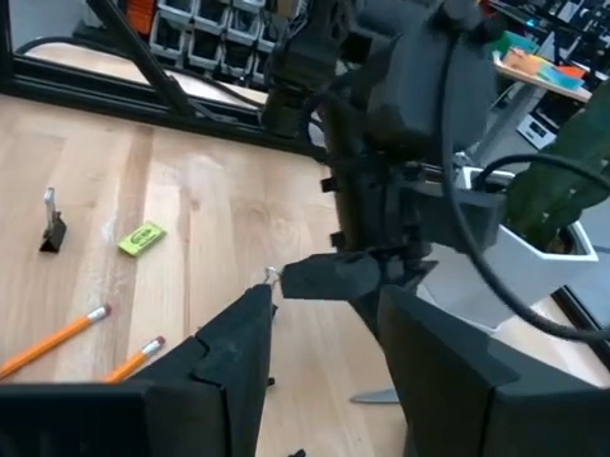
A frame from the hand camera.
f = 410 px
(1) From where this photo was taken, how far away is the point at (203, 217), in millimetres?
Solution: ~439 mm
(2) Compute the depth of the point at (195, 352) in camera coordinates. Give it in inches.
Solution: ~2.6 in
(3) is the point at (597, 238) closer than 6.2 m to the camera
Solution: Yes
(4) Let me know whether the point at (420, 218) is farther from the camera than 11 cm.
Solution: Yes
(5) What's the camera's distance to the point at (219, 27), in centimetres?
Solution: ~188.4 cm
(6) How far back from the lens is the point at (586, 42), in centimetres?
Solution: ~360.4 cm
